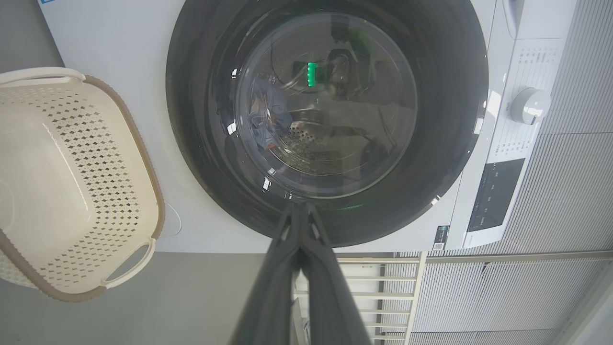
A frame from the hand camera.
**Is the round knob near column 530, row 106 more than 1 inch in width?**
Yes.

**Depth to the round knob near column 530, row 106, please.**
About 13.8 inches.

